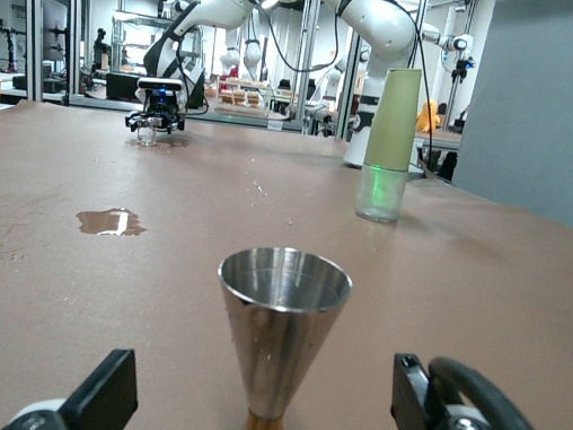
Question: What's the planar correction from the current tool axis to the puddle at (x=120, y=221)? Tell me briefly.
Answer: Just 0.198 m to the left and 0.015 m up.

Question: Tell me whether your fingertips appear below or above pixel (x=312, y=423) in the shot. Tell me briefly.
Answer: In the shot, the fingertips are above pixel (x=312, y=423).

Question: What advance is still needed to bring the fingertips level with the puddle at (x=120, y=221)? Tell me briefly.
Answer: 0.365 m forward.

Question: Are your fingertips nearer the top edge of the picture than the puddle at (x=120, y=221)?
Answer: No.

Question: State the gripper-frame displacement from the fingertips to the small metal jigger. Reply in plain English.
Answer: Should be 0.007 m to the right, 0.027 m up and 0.012 m forward.

